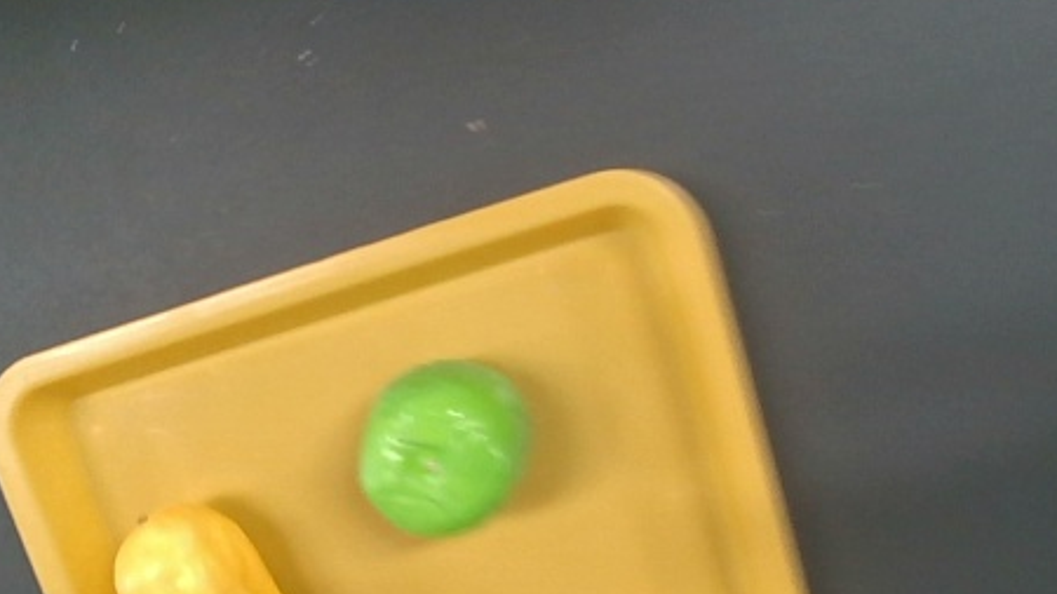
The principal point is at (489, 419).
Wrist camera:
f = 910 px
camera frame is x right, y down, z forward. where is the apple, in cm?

(-1.7, 1.2, 34.6)

